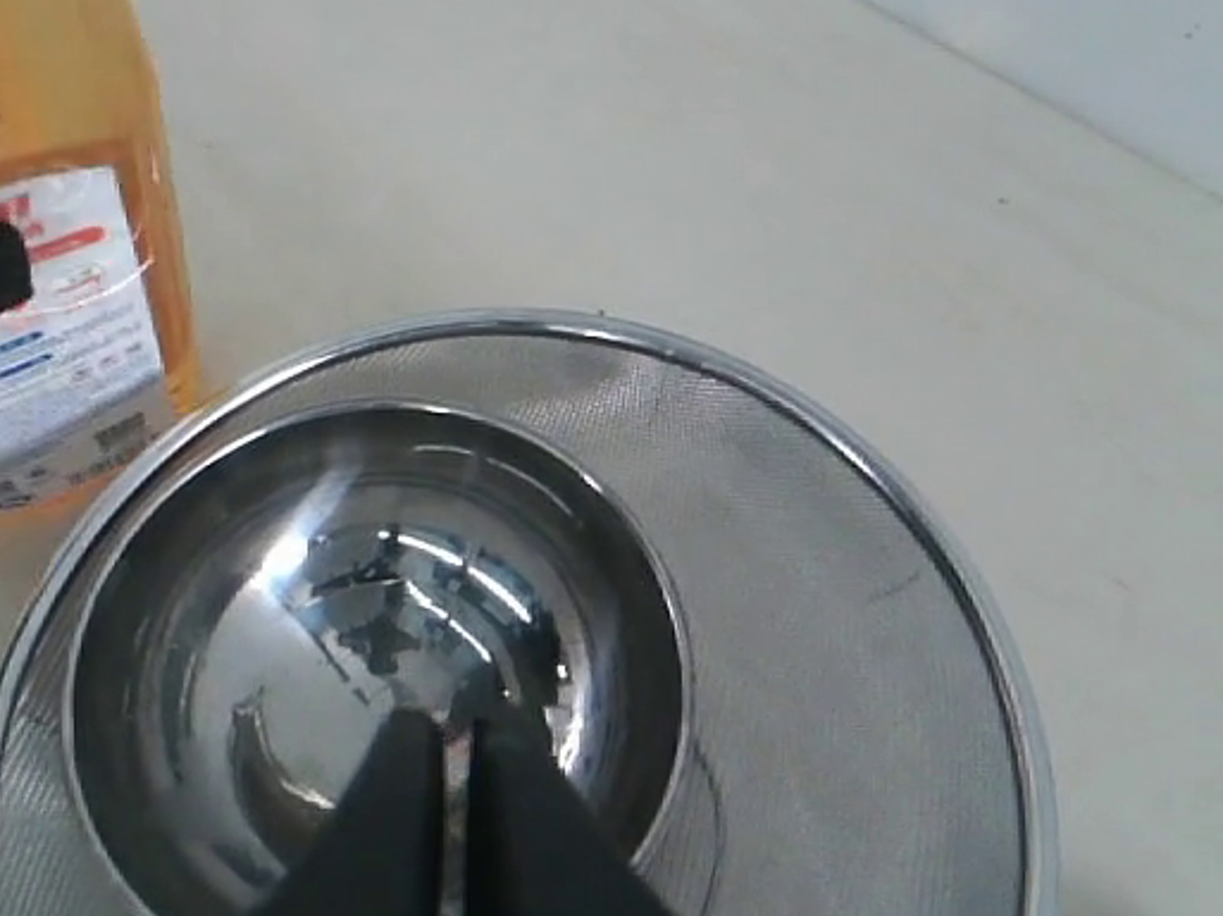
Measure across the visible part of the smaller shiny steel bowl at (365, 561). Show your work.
Real size ≈ 13.8 cm
Edges: (76, 646), (683, 730)
Size in pixels = √((683 − 76)² + (730 − 646)²) = 613 px
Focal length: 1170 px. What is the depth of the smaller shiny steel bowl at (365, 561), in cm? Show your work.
Depth = focal length × real size ÷ size in pixels = 1170 × 13.8 ÷ 613 = 26.3 cm
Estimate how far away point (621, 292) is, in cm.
40.4
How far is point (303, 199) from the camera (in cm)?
43.1
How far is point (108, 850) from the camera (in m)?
0.25
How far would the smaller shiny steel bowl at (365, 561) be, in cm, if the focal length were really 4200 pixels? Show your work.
Depth = focal length × real size ÷ size in pixels = 4200 × 13.8 ÷ 613 = 94.6 cm
